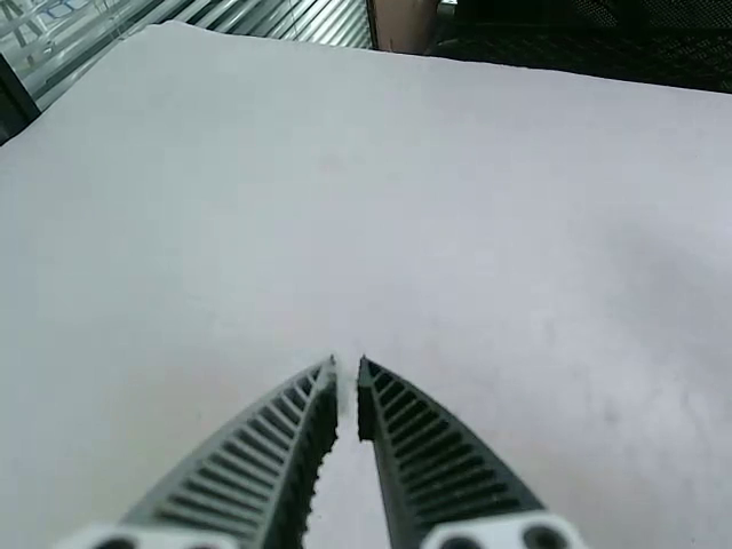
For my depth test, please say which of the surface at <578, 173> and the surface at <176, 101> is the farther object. The surface at <176, 101>.
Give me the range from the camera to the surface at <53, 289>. 30.9 centimetres.
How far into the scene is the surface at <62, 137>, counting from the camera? 39.4 centimetres.
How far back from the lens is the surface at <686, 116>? 35.0 centimetres.
